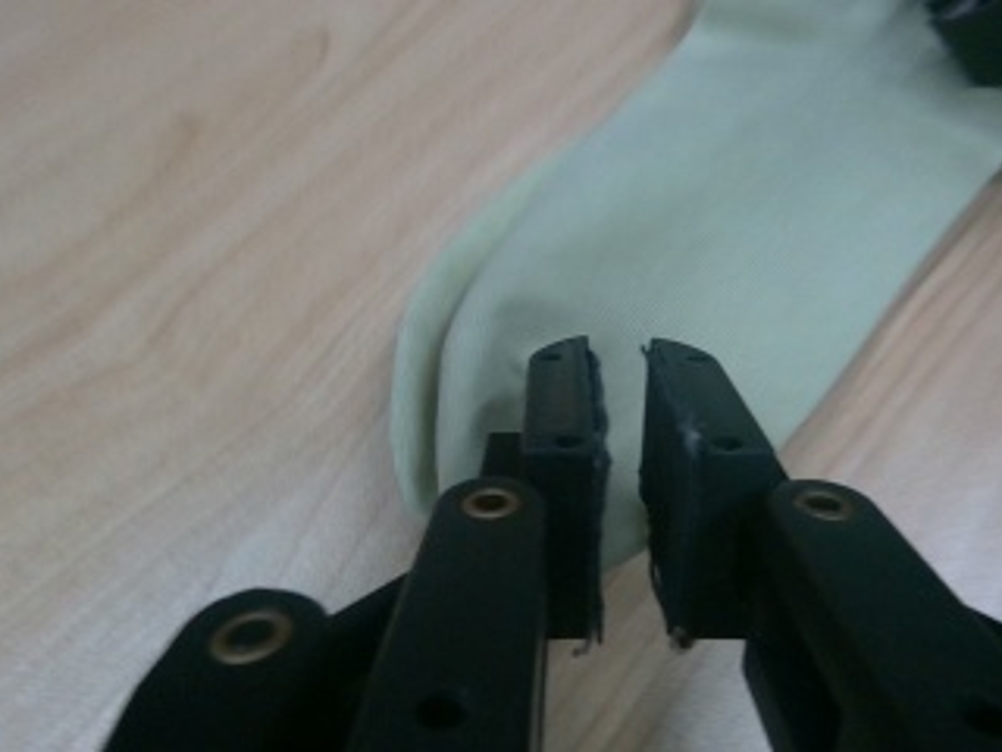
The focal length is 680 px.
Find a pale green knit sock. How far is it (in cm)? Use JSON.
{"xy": [728, 227], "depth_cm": 14.3}
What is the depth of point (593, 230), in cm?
13.9
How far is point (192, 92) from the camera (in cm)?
17.5
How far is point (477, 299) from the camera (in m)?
0.129
